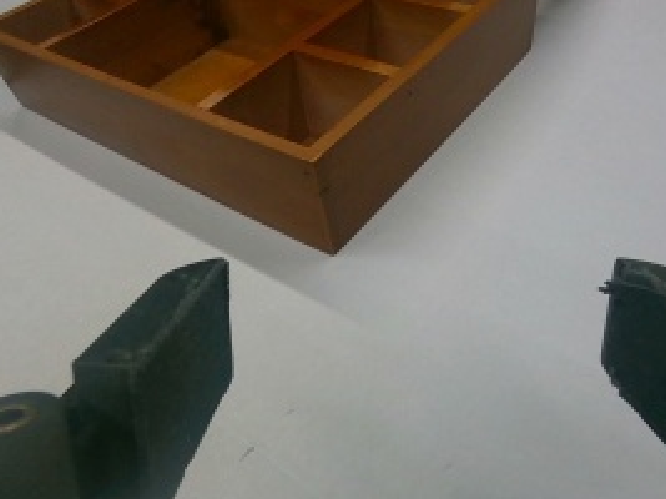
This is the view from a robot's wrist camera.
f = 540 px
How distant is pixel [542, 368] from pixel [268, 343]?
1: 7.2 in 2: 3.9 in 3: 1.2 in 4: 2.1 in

2

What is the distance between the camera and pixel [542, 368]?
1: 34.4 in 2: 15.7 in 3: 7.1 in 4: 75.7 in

3

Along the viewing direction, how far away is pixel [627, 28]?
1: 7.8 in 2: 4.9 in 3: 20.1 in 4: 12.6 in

4

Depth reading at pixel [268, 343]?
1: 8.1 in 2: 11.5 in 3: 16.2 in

1

